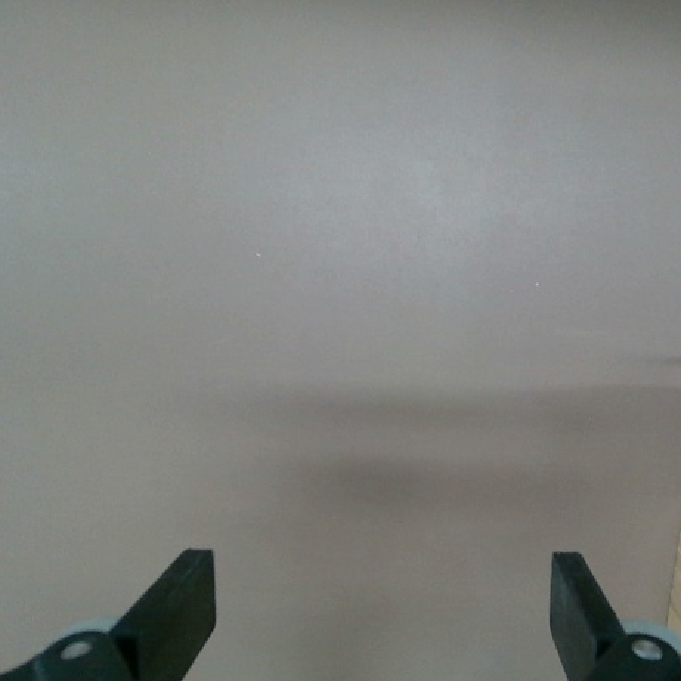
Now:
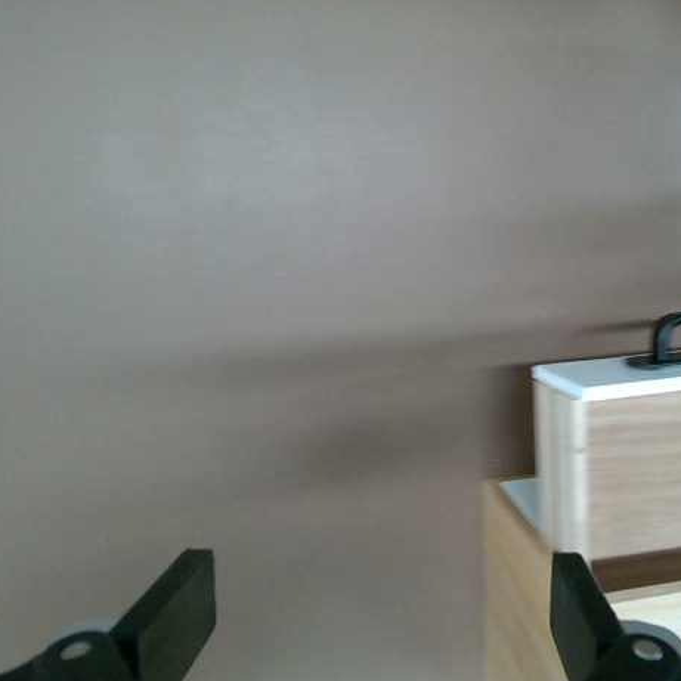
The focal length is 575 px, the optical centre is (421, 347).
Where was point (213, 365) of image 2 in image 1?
[472, 351]
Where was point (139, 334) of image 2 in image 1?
[420, 317]
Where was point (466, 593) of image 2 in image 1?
[652, 597]
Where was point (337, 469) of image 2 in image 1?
[558, 458]
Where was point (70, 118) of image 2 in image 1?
[403, 143]
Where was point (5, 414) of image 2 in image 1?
[310, 365]
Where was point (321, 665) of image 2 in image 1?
[511, 633]
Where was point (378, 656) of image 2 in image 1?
hidden
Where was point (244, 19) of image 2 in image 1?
[547, 75]
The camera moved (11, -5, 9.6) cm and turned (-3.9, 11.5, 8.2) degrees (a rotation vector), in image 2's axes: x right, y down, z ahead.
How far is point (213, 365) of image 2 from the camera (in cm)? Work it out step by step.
Match in image 1: (472, 351)
Lens distortion: small
Corrected for the turn = (472, 351) rotated by (3.9, -11.5, -8.2) degrees = (354, 313)
Parallax in x = 354 - 213 = 141 px
Pixels from centre = 354 - 421 = -67 px
Depth = (focal length * move right - pixels from centre * move ahead) / parallax = (575 * 11 - (-67) * 9.6) / 141 = (6325 - (-643.2)) / 141 = 6968.2 / 141 = 49.4 cm
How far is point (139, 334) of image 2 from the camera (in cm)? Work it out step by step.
Match in image 1: (420, 317)
Lens distortion: small
Corrected for the turn = (420, 317) rotated by (3.9, -11.5, -8.2) degrees = (296, 285)
Parallax in x = 296 - 139 = 157 px
Pixels from centre = 296 - 421 = -125 px
Depth = (focal length * move right - pixels from centre * move ahead) / parallax = (575 * 11 - (-125) * 9.6) / 157 = (6325 - (-1200)) / 157 = 7525 / 157 = 47.9 cm
